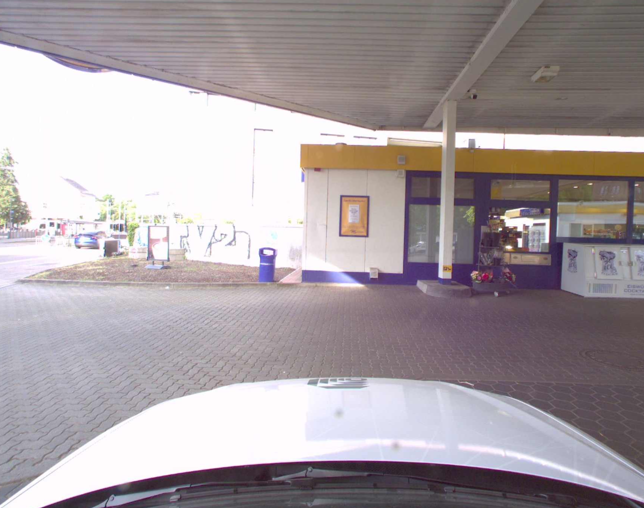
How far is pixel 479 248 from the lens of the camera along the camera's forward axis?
830cm

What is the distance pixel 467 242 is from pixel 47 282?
12044 millimetres

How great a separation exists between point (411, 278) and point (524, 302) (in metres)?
2.69

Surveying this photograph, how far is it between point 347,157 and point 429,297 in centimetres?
399

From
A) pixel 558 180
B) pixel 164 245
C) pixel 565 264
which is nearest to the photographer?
pixel 565 264

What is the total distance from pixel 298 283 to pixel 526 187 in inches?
270

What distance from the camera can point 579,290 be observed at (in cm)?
831

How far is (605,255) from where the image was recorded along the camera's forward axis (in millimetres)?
8050

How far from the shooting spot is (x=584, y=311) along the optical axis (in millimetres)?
6775

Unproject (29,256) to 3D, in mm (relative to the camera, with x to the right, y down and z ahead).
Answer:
(-17810, 132, 22761)

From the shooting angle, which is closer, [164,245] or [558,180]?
[558,180]

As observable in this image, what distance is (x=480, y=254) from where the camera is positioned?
8.18 m

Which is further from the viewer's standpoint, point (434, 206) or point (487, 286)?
point (434, 206)

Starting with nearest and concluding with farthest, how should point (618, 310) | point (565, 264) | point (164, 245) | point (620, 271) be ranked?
point (618, 310) → point (620, 271) → point (565, 264) → point (164, 245)

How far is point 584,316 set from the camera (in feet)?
21.1

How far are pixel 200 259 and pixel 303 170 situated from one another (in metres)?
10.4

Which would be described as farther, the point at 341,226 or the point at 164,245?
the point at 164,245

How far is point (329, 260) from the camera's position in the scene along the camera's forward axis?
371 inches

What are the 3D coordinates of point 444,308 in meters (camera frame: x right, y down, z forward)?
(2.31, 1.01, 6.83)

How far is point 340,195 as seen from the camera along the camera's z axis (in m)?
9.29

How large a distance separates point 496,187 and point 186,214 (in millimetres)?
34526

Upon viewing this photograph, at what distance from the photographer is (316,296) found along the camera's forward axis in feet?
26.4

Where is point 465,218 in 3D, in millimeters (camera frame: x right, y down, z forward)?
(3700, -906, 9221)
